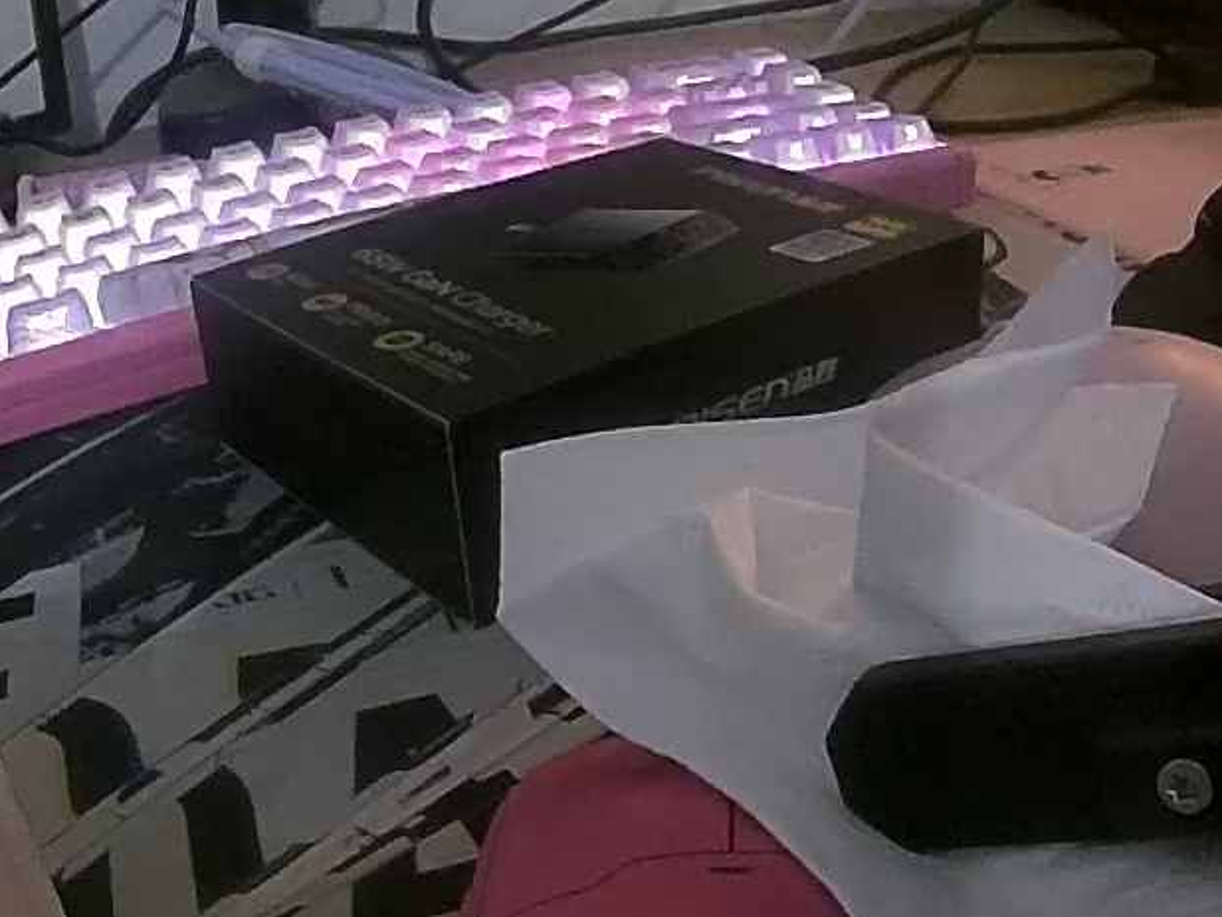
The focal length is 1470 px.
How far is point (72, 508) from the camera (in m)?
0.282
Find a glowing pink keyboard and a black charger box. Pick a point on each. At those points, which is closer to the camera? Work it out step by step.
Glowing pink keyboard: at (40, 313), depth ≈ 31.1 cm
Black charger box: at (622, 286), depth ≈ 26.9 cm
Compare the depths: 26.9 < 31.1
Closer: black charger box
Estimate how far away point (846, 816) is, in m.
0.138
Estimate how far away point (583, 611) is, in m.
0.160
